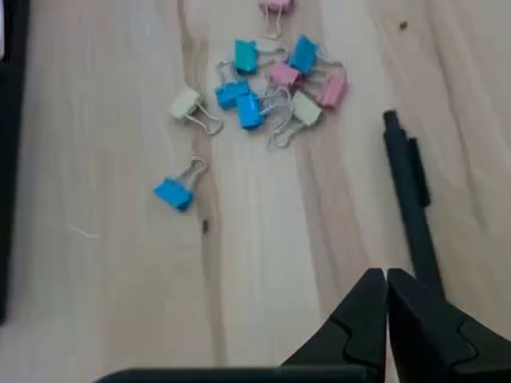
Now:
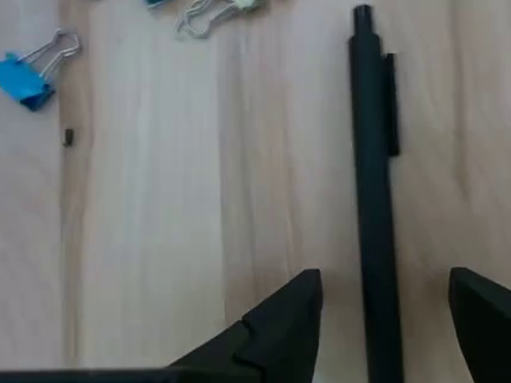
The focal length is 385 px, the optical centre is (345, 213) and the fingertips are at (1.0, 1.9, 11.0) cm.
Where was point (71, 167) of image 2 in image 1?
[208, 246]
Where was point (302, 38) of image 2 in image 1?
[351, 137]
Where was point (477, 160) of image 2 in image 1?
[487, 202]
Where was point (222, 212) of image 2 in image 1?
[313, 265]
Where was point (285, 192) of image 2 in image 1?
[357, 247]
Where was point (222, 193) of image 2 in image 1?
[311, 252]
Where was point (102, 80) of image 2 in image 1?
[222, 185]
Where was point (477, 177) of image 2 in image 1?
[490, 215]
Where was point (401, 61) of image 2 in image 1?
[421, 142]
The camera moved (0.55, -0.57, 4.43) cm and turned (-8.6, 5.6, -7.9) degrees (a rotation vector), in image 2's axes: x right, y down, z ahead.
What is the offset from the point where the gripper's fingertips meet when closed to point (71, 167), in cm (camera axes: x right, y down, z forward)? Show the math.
Match in image 1: (208, 246)
Lens distortion: small
Without the rotation = (208, 246) rotated by (8.6, -5.6, 7.9) degrees = (164, 166)
Shift in x = 164 − 71 = 93 px
Pixels from centre = 164 − 345 = -181 px
Depth = (focal length × move right − pixels from centre × move ahead) / shift = (385 × 0.55 − (-181) × 4.43) / 93 = (211.75 − (-801.83)) / 93 = 1013.58 / 93 = 10.9 cm
Right of the camera = (x − centre x) × depth / focal length = (71 − 345) × 10.9 / 385 = -7.8 cm
Down from the camera = (y − centre y) × depth / focal length = (167 − 213) × 10.9 / 385 = -1.3 cm
Offset = (right, down, depth) − fingertips = (-7.8, -1.3, 10.9) − (1.0, 1.9, 11.0) = (-8.8, -3.2, -0.1) cm
Would the fingertips close on that exact spot? no
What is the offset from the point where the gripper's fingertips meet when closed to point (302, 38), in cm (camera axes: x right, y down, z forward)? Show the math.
Match in image 1: (351, 137)
Lens distortion: small
Without the rotation = (351, 137) rotated by (8.6, -5.6, 7.9) degrees = (328, 74)
Shift in y = 74 − 38 = 36 px
Pixels from centre = 74 − 213 = -139 px
Depth = (focal length × move down − pixels from centre × move ahead) / shift = (385 × (-0.57) − (-139) × 4.43) / 36 = (-219.45 − (-615.77)) / 36 = 396.32 / 36 = 11.0 cm
Right of the camera = (x − centre x) × depth / focal length = (302 − 345) × 11.0 / 385 = -1.2 cm
Down from the camera = (y − centre y) × depth / focal length = (38 − 213) × 11.0 / 385 = -5.0 cm
Offset = (right, down, depth) − fingertips = (-1.2, -5.0, 11.0) − (1.0, 1.9, 11.0) = (-2.2, -6.9, 0.0) cm
Would the fingertips close on that exact spot? no
